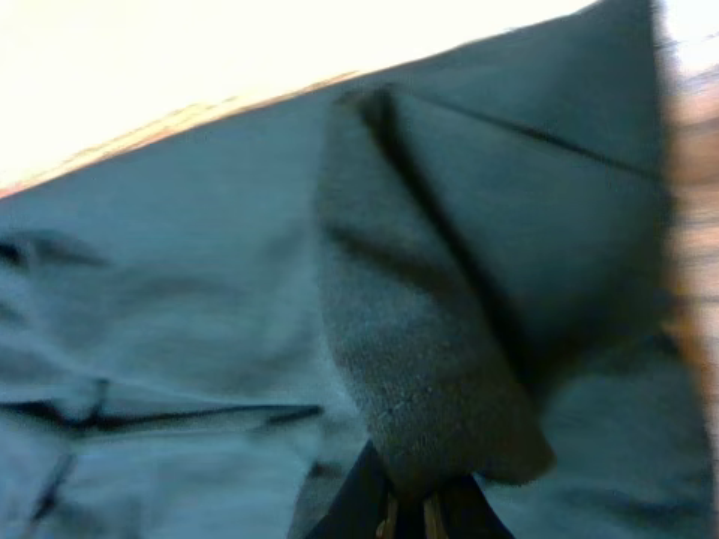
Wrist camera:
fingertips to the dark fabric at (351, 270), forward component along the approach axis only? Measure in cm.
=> The fingertips would come level with the dark fabric at (351, 270) after a forward move of 4.3 centimetres.
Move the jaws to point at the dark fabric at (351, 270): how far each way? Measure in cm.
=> The horizontal and vertical correction to target the dark fabric at (351, 270) is 1.5 centimetres left and 1.8 centimetres up.
